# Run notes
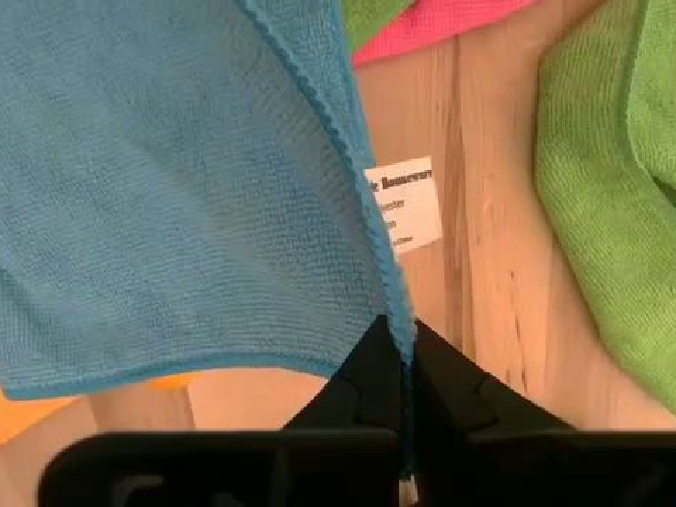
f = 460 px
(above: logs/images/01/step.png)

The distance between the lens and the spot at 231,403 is 8.9 inches.
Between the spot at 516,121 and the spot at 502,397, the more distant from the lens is the spot at 516,121.
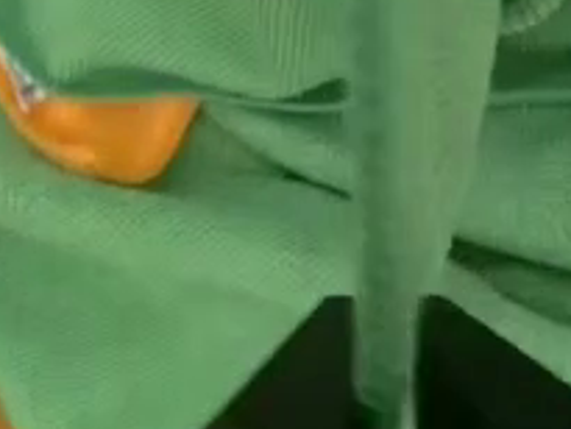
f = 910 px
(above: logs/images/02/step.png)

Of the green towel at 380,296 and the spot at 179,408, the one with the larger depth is the spot at 179,408.
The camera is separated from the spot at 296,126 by 9.5 inches.
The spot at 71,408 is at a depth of 9.5 inches.
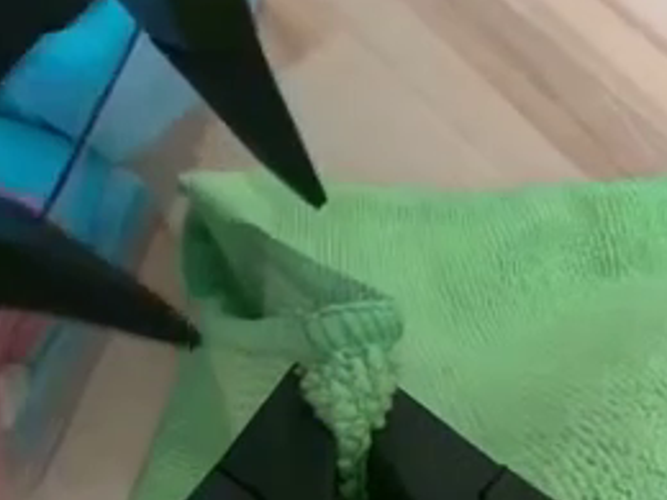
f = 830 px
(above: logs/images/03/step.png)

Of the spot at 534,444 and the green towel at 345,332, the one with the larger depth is the spot at 534,444.
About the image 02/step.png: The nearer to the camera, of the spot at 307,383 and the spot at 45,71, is the spot at 307,383.
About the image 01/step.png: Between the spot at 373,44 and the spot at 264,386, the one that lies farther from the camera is the spot at 264,386.
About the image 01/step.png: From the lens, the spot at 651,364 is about 8.9 inches away.
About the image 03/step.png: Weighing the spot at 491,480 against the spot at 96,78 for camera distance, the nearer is the spot at 491,480.
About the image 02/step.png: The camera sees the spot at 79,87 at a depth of 9.5 inches.
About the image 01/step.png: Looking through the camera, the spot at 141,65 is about 6.4 inches away.
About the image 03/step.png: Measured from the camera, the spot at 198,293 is 10.7 inches away.
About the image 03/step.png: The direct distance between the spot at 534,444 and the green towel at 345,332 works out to 5.4 inches.
